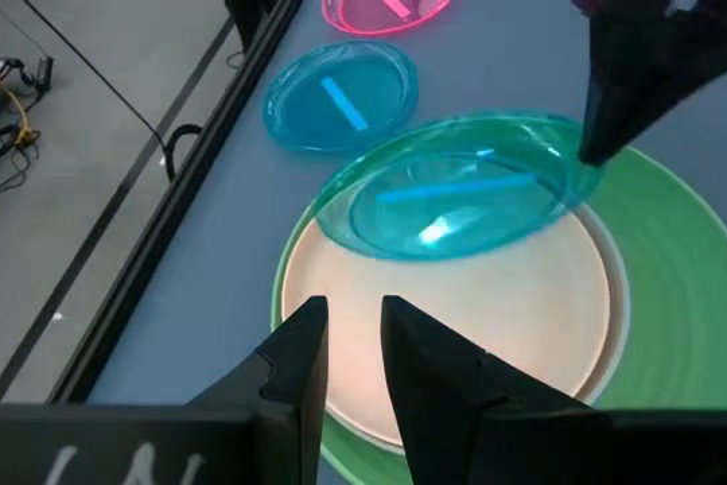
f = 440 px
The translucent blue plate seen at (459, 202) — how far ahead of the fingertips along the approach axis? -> About 18.7 centimetres
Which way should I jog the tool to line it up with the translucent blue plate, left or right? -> Right
